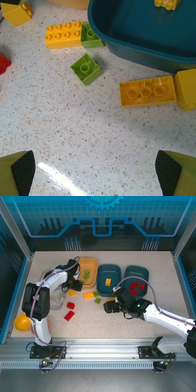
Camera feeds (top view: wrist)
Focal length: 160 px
**Question:** Hey, is the hand aimed at the yellow cube at [195, 87] to within about 5.1 cm? (yes/no)
**Answer:** No.

**Question:** How far does the TCP still need to travel forward to reach the level of the yellow cube at [195, 87]? Measure in centimeters. Digits only.
**Answer:** 9.2

